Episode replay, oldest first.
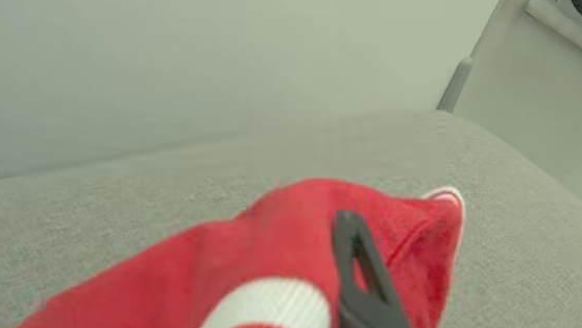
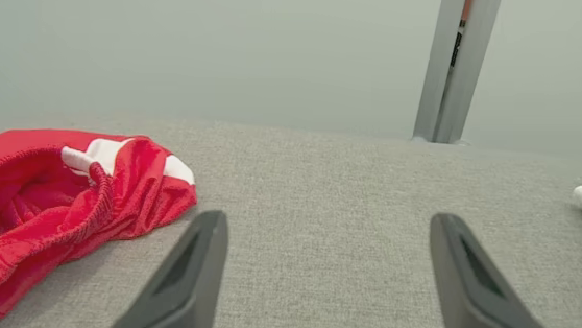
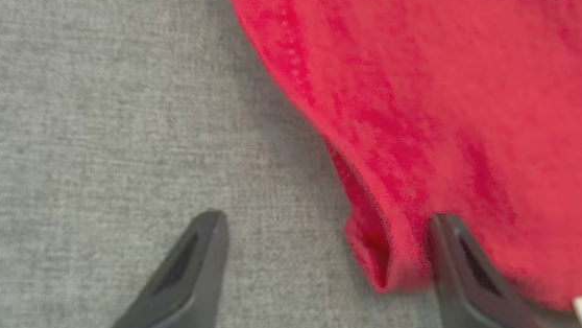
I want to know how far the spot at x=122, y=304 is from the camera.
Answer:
0.088 m
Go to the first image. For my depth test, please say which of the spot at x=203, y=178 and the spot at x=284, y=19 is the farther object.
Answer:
The spot at x=284, y=19
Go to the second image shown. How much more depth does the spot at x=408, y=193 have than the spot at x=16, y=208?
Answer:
0.068 m
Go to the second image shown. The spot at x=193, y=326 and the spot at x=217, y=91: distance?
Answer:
0.688 m
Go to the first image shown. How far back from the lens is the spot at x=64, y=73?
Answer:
0.581 m
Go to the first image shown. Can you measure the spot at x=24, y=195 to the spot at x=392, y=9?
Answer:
0.636 m
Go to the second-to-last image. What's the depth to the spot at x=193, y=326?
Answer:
0.081 m
